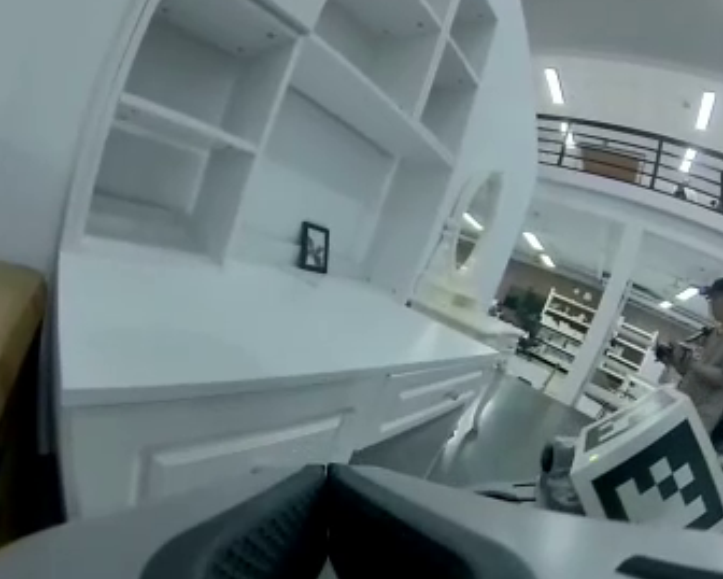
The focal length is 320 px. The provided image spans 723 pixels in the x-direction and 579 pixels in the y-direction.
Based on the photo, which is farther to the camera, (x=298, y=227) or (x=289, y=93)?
(x=298, y=227)

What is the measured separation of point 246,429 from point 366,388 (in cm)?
17.7

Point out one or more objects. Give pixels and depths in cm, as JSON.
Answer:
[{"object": "cabinet", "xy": [244, 407], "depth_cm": 28.3}]

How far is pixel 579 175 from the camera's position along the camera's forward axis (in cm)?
340.0

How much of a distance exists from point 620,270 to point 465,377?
3877mm

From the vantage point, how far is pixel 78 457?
0.175 metres

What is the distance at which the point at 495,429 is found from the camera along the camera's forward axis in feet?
7.621

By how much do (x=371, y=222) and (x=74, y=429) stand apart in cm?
114.0

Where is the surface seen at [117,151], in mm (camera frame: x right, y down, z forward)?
(-517, -307, 562)

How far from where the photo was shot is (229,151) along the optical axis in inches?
25.87

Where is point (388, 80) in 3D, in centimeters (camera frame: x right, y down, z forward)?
(9.8, -66.9, 95.6)

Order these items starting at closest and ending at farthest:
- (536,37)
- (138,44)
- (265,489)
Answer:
(265,489) → (138,44) → (536,37)

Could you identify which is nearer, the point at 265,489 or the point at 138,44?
the point at 265,489

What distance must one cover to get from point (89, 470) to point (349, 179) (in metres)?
1.048

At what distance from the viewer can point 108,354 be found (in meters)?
0.214

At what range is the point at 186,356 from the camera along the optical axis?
266 mm

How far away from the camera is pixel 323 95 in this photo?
0.826 metres

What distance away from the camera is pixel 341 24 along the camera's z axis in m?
0.821
